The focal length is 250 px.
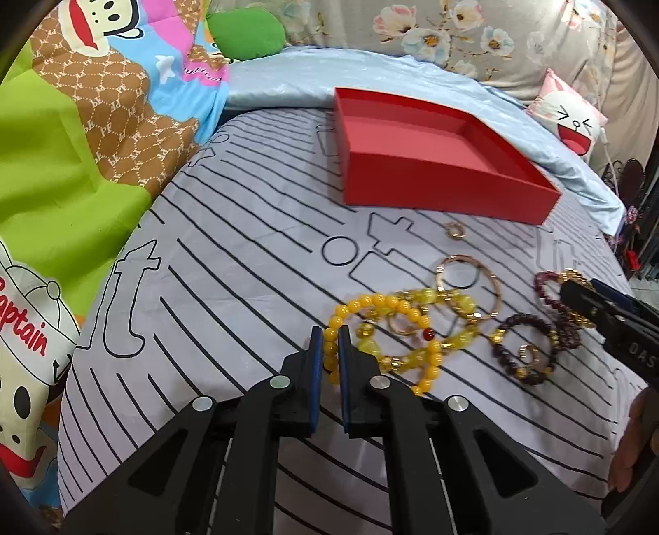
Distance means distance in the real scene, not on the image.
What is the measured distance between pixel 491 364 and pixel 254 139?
330 mm

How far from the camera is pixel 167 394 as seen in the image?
10.3cm

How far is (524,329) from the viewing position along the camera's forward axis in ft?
0.468

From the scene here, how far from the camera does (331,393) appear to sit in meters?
0.116

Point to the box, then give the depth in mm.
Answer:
[432,185], 184 mm

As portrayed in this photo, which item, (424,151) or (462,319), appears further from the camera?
(424,151)

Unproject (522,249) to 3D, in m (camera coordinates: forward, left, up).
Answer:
(0.192, -0.185, 0.017)

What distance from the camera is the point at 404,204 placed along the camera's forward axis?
0.202 m

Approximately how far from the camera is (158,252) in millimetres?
159

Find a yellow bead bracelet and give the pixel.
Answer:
(383, 303)

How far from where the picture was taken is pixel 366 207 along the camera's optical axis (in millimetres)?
205

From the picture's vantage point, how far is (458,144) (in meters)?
0.326

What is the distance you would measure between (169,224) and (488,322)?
25.2 centimetres

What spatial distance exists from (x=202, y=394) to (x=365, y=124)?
37.1cm

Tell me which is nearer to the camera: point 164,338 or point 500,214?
point 164,338

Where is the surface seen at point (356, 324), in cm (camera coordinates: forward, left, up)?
(14.1, -1.5, -3.2)

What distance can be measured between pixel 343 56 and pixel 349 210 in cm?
91.2

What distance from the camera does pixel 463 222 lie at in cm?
20.3

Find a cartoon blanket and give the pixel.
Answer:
[82,143]

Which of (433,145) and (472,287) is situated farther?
(433,145)
